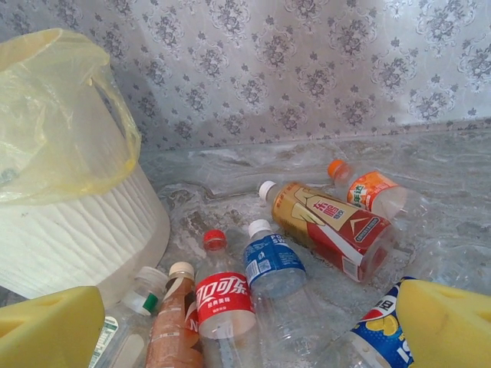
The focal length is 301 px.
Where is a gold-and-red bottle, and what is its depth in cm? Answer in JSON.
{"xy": [330, 226], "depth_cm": 33.1}
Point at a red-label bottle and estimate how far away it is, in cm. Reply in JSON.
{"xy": [221, 295], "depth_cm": 31.1}
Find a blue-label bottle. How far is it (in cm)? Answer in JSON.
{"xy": [270, 264], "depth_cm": 32.0}
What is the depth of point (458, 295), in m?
0.08
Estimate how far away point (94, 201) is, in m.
0.32
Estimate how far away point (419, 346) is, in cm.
8.3
